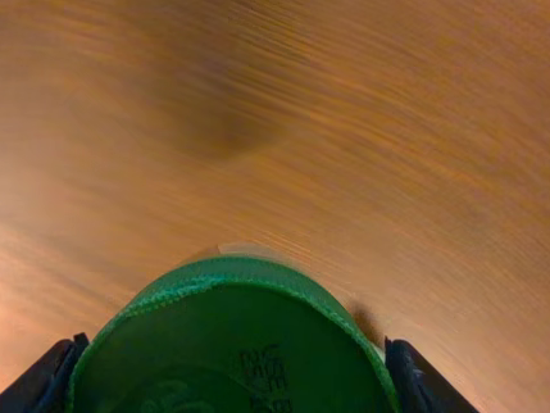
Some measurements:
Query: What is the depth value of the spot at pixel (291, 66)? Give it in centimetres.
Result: 23.6
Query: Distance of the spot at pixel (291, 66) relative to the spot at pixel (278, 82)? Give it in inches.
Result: 0.4
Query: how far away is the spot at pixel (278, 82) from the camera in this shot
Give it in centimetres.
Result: 23.7
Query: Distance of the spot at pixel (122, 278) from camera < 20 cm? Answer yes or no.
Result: No.
